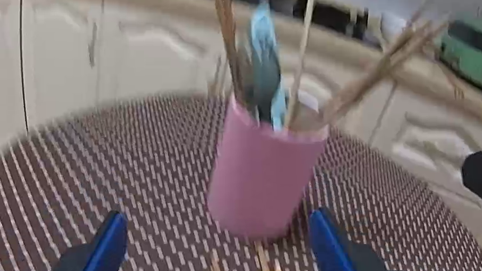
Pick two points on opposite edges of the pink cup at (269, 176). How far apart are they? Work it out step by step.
Actual span ~ 7.5 cm
Opposite edges: (216, 160), (305, 188)
Span in the image = sqrt((305 - 216)**2 + (188 - 160)**2) = 93 px
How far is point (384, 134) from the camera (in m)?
0.743
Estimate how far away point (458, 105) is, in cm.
63.3
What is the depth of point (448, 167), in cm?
70.7
